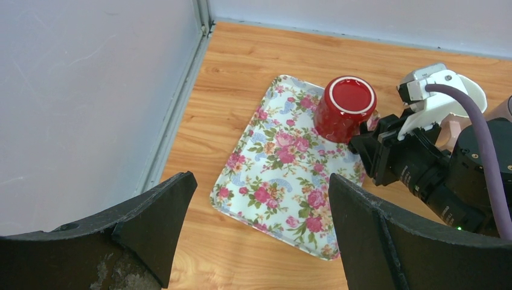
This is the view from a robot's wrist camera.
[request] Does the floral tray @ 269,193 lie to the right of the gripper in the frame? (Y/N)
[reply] Y
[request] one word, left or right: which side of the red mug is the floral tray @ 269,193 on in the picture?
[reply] left
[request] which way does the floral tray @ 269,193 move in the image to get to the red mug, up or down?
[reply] up
